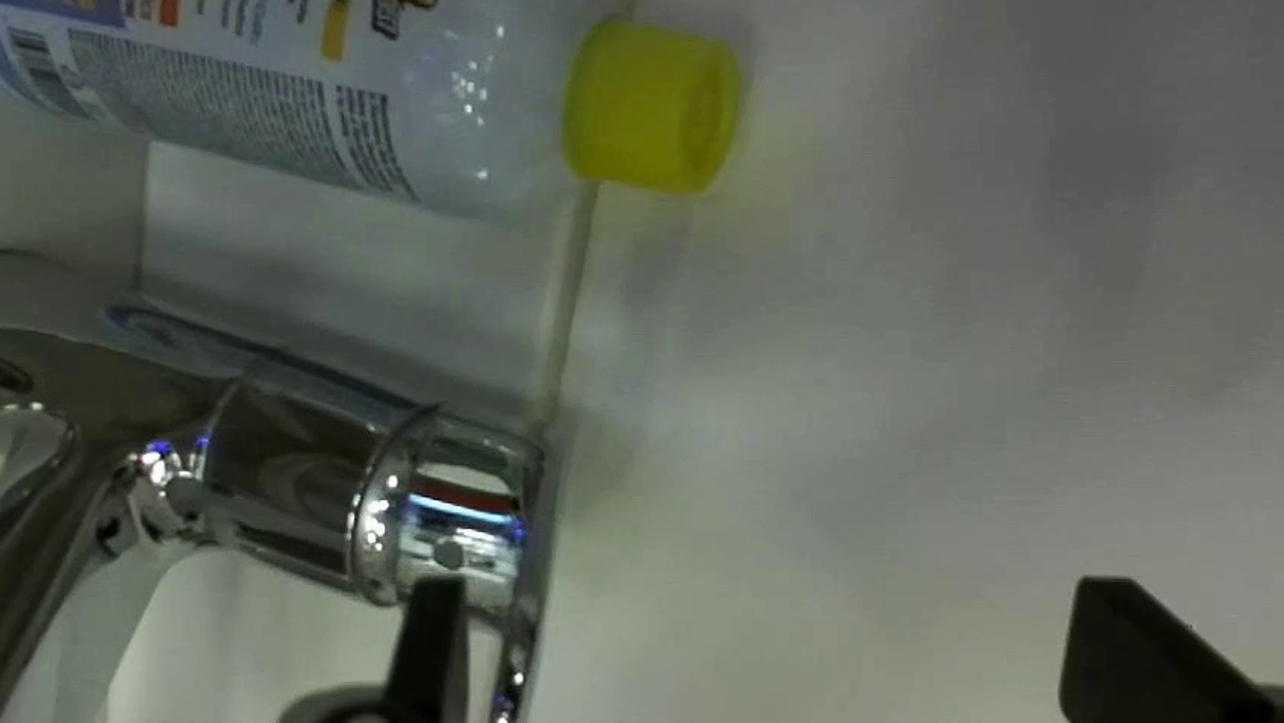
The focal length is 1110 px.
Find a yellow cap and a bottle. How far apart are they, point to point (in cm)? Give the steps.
Yellow cap: at (657, 81), depth ≈ 23.2 cm
Bottle: at (421, 73), depth ≈ 23.4 cm
Offset in the image plane ≈ 5.0 cm
Depth offset = 23.4 − 23.2 = 0.2 cm
Total distance = √(offset in the image plane² + depth offset²) = √(5.0² + 0.2²) = 5.0 cm
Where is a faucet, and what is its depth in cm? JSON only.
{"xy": [186, 440], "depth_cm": 27.0}
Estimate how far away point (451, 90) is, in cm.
23.4
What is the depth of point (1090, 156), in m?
0.26
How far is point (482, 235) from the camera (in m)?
0.32
